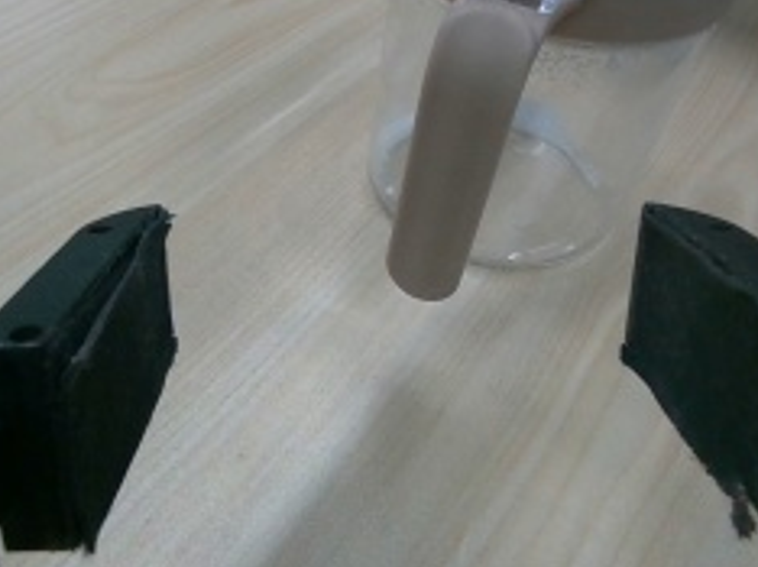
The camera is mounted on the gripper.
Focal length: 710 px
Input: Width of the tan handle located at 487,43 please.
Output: Approximately 16 millimeters.
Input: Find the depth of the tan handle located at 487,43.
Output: Approximately 124 millimeters.
